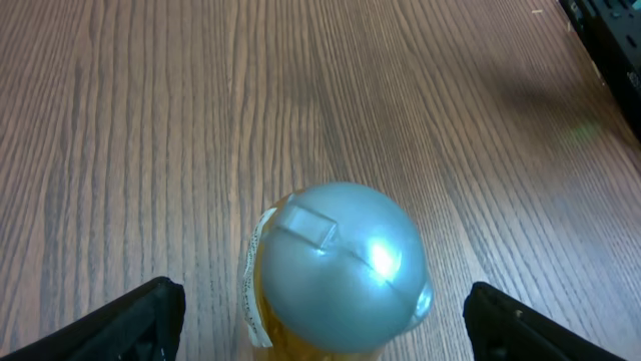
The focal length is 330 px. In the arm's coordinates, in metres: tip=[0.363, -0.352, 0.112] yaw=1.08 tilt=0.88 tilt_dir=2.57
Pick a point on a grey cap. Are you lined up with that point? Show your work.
Grey cap: pixel (348, 284)
Where the gripper would land if it went straight down: (318, 296)
Gap right in the picture: about 0.001 m
Gap up in the picture: about -0.002 m
Picture right, in the arm's axes = (cos(yaw), sin(yaw)) = (cos(1.08), sin(1.08)) = (0.471, 0.882)
Picture up, in the arm's axes = (-sin(yaw), cos(yaw)) = (-0.882, 0.471)
Move = gap right * picture right + gap up * picture up = 0.001 * (0.471, 0.882) + (-0.002) * (-0.882, 0.471) = (0.002, 0.000) m
Target = tip + move = (0.363, -0.352) + (0.002, 0.000) = (0.365, -0.352) m
Length of the move = sqrt(0.002^2 + 0.000^2) = 0.002 m
Lined up (within 0.02 m)? 0.002 < 0.02, so yes
